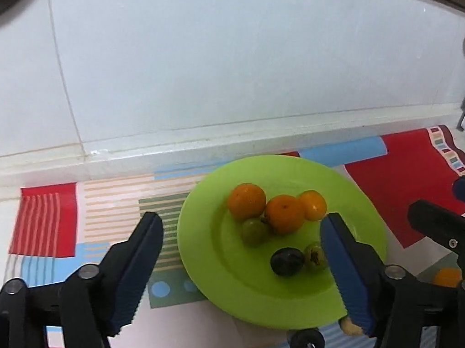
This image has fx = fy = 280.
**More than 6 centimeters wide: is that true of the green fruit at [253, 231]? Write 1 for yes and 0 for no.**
0

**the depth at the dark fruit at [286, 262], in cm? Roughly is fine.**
About 23 centimeters from the camera.

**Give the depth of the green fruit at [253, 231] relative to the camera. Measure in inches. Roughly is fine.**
Maybe 10 inches.

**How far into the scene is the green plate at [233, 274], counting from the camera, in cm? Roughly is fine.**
Looks like 24 centimeters.

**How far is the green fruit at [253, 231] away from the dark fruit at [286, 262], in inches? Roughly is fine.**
Straight line: 2 inches.

